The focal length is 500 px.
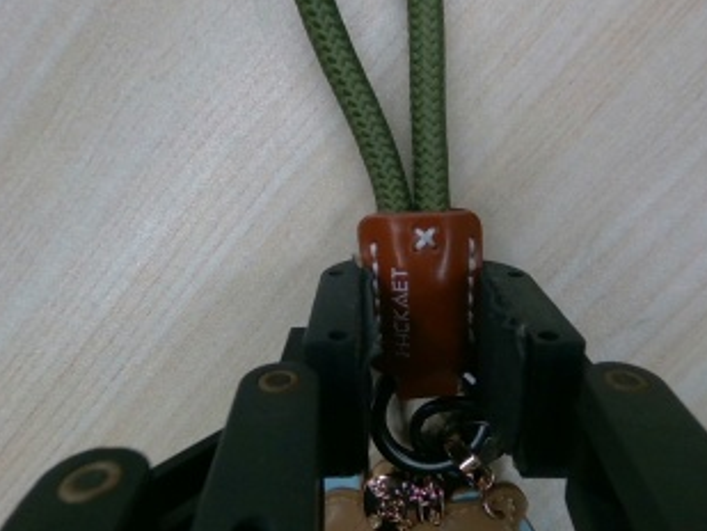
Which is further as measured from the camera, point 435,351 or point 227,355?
point 227,355

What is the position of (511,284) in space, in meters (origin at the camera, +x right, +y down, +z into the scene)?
(0.027, 0.003, 0.084)

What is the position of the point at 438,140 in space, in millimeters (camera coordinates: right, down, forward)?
(14, -21, 84)

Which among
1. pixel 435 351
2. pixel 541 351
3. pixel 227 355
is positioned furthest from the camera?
pixel 227 355

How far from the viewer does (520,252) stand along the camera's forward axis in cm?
11.0

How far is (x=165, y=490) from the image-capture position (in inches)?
2.61

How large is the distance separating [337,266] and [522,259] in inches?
1.65

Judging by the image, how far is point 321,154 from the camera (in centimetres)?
10.8

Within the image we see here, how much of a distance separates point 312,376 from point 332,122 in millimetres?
59

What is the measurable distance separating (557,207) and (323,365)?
0.07 m

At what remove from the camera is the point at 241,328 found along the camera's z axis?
11.5 cm

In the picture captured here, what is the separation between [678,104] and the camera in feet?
0.34

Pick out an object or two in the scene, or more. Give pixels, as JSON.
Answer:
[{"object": "loose rings", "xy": [429, 431]}]

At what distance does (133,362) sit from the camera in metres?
0.12

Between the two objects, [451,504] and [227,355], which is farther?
[227,355]

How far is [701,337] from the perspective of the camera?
111mm

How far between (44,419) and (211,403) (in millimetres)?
40

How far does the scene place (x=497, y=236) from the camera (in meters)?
0.11
